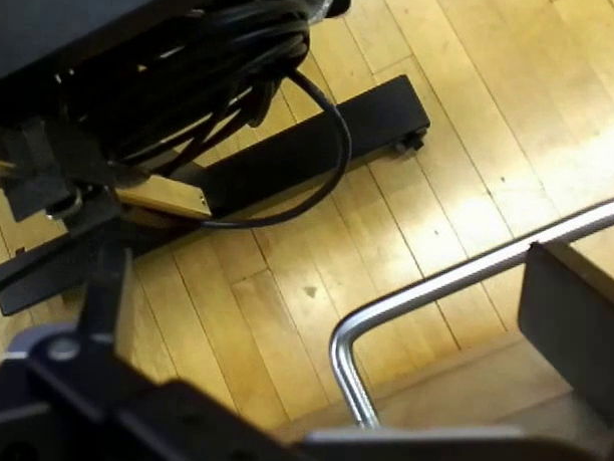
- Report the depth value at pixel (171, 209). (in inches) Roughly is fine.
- Roughly 14 in
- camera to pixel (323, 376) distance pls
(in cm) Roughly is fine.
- Roughly 97 cm
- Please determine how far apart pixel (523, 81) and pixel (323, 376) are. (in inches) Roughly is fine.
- Roughly 18 in
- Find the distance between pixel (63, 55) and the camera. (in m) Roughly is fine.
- Roughly 0.21 m
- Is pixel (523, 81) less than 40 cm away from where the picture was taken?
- Nope
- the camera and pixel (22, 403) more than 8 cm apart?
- Yep
